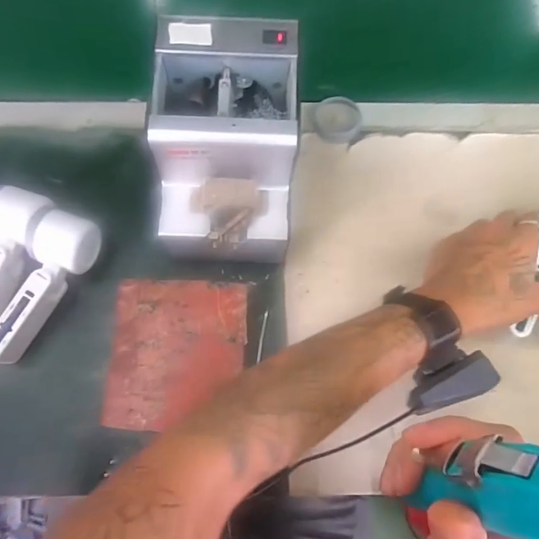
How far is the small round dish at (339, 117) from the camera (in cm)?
49.3
